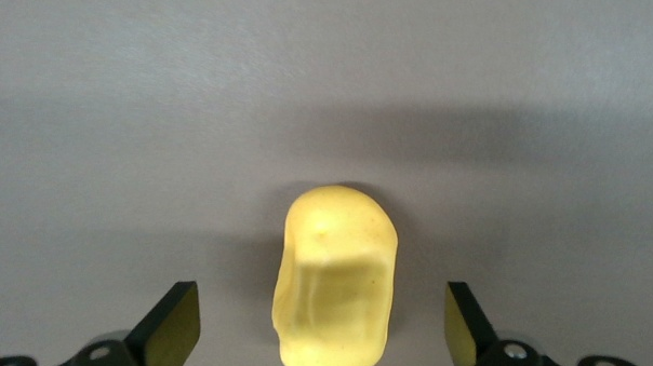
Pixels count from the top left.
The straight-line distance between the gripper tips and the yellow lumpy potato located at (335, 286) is 1.0 centimetres.
